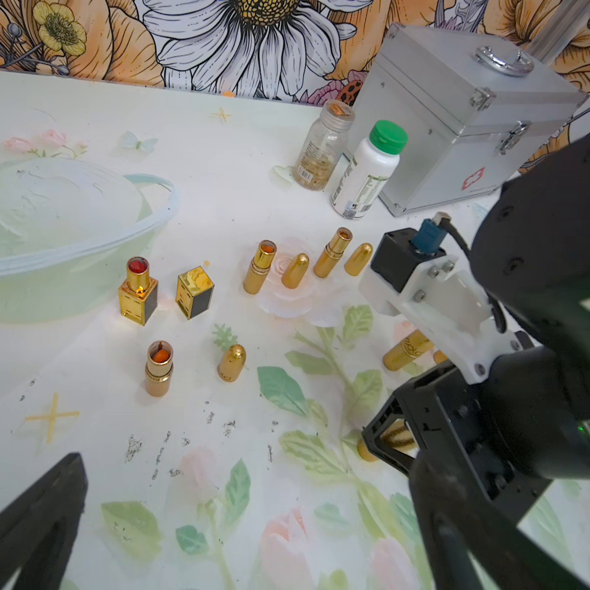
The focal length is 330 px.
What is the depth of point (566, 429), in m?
0.136
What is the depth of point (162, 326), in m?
0.294
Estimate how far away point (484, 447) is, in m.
0.162
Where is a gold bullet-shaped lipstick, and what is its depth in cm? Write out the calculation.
Location: (339, 242)
Endpoints: (318, 276), (346, 228)
Size in pixels = √((346 - 318)² + (276 - 228)²) = 56 px
Physical size ≈ 5.8 cm
Depth = focal length · physical size / size in pixels = 330 · 5.8 / 56 = 34.2 cm
